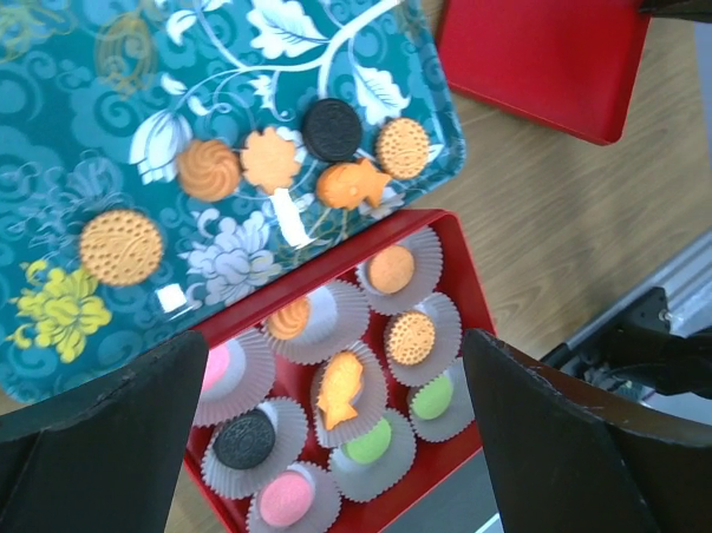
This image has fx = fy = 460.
Holding the box at (463, 307) in place, does the gripper have to shift left to align with it horizontally?
[A] No
[B] Yes

A

Along the gripper's pointing axis, does a displacement of 40 cm bring the fingertips beyond the plane level with the box at (463, 307)?
[A] No
[B] Yes

B

To reach the box at (463, 307) in this image, which way should the lid at (535, 59) go vertically?
[A] up
[B] down

B

